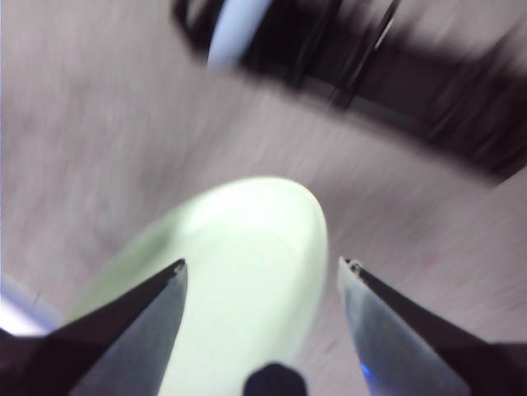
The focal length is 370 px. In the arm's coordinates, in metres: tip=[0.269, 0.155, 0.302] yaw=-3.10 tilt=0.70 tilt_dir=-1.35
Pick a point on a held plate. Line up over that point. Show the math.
Held plate: pixel (248, 273)
Spot straight below the gripper: (307, 308)
Offset right in the image ≈ -0.038 m
Offset up in the image ≈ 0.022 m
Image right, in the arm's axes = (cos(yaw), sin(yaw)) = (cos(-3.10), sin(-3.10)) = (-0.999, -0.042)
Image up, in the arm's axes = (-sin(yaw), cos(yaw)) = (0.042, -0.999)
Move = offset right × image right + offset up × image up = -0.038 × (-0.999, -0.042) + 0.022 × (0.042, -0.999) = (0.039, -0.020) m
Target = tip + move = (0.269, 0.155) + (0.039, -0.020) = (0.308, 0.135) m
Distance to move = √(0.039² + (-0.020)²) = 0.044 m
Already lined up (within 0.02 m)? 0.044 ≥ 0.02, so no
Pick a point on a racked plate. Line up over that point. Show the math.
Racked plate: pixel (234, 33)
Spot straight below the gripper: (307, 308)
Offset right in the image ≈ -0.055 m
Offset up in the image ≈ 0.229 m
Image right, in the arm's axes = (cos(yaw), sin(yaw)) = (cos(-3.10), sin(-3.10)) = (-0.999, -0.042)
Image up, in the arm's axes = (-sin(yaw), cos(yaw)) = (0.042, -0.999)
Move = offset right × image right + offset up × image up = -0.055 × (-0.999, -0.042) + 0.229 × (0.042, -0.999) = (0.065, -0.226) m
Target = tip + move = (0.269, 0.155) + (0.065, -0.226) = (0.334, -0.071) m
Distance to move = √(0.065² + (-0.226)²) = 0.235 m
Already lined up (within 0.02 m)? 0.235 ≥ 0.02, so no
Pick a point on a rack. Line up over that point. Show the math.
Rack: pixel (394, 74)
Spot straight below the gripper: (307, 308)
Offset right in the image ≈ 0.106 m
Offset up in the image ≈ 0.258 m
Image right, in the arm's axes = (cos(yaw), sin(yaw)) = (cos(-3.10), sin(-3.10)) = (-0.999, -0.042)
Image up, in the arm's axes = (-sin(yaw), cos(yaw)) = (0.042, -0.999)
Move = offset right × image right + offset up × image up = 0.106 × (-0.999, -0.042) + 0.258 × (0.042, -0.999) = (-0.095, -0.262) m
Target = tip + move = (0.269, 0.155) + (-0.095, -0.262) = (0.174, -0.107) m
Distance to move = √((-0.095)² + (-0.262)²) = 0.279 m
Already lined up (within 0.02 m)? 0.279 ≥ 0.02, so no
